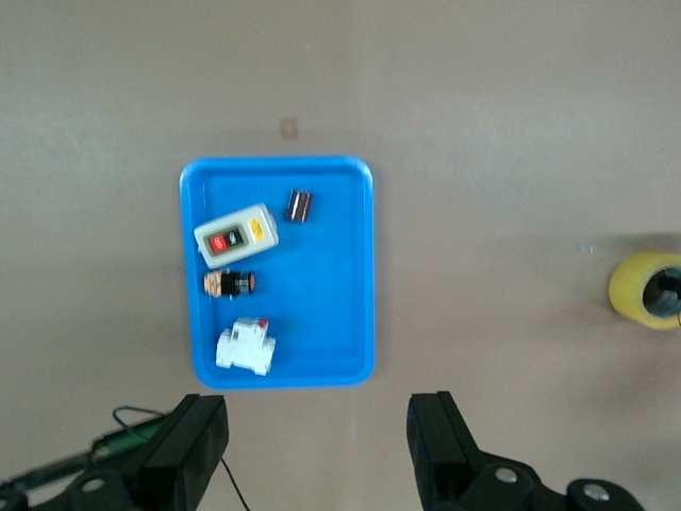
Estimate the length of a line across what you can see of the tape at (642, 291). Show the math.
Actual size: about 11.0 cm
Edge pixels: (644, 251), (644, 325)
Apparent size = 325 - 251 = 74 px
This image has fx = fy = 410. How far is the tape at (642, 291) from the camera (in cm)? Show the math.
Distance = focal length * actual size / apparent size = 410 * 11.0 / 74 = 60.9 cm
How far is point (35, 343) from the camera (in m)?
0.611
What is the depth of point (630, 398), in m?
0.668
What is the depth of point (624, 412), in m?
0.671
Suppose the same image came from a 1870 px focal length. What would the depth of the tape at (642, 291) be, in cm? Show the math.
Distance = focal length * actual size / apparent size = 1870 * 11.0 / 74 = 278.0 cm
